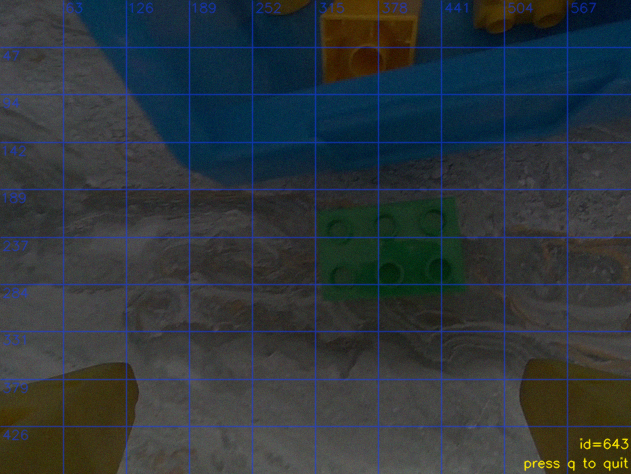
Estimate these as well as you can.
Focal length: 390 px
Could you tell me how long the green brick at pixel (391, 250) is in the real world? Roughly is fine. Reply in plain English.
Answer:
Looks like 2 in.
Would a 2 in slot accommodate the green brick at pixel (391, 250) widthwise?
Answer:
Yep
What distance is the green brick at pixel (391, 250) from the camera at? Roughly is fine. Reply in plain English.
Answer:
I'd say 5 in.
